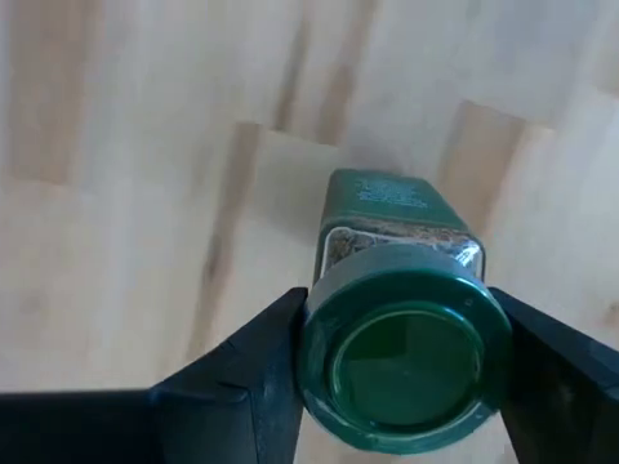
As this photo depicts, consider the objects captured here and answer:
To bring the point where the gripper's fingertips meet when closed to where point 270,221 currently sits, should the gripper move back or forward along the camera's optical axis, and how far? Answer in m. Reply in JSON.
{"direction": "forward", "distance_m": 0.080}

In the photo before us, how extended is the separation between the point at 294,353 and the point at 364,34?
133 millimetres

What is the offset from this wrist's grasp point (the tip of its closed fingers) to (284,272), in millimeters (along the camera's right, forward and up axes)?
(-34, 86, 1)

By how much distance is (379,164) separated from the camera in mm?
178

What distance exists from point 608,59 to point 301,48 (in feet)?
0.419

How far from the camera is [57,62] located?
0.569ft

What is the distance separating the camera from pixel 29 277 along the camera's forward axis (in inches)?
7.84

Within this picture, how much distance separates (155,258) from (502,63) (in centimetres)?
17.1

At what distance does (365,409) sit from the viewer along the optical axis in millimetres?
81

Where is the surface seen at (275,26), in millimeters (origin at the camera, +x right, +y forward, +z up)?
(-13, 165, 80)

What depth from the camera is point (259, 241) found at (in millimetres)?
190

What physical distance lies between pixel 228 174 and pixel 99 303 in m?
0.086

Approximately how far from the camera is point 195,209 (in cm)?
18.7

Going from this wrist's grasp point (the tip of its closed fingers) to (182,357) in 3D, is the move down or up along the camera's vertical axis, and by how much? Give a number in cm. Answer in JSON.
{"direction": "down", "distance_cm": 4.1}

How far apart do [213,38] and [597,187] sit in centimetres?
17.7

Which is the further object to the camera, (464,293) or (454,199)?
(454,199)

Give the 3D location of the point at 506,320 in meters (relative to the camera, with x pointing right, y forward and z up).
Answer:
(0.038, 0.077, -0.017)

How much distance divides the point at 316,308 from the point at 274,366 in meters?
0.014

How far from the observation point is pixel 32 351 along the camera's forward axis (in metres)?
0.209

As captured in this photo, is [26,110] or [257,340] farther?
[26,110]

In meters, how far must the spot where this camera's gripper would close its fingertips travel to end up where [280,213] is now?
0.090

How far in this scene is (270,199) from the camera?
0.605 feet

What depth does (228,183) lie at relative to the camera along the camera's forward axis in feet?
0.602

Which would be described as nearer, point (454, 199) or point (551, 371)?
point (551, 371)

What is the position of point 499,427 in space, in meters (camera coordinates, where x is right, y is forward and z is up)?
(0.102, 0.213, -0.105)
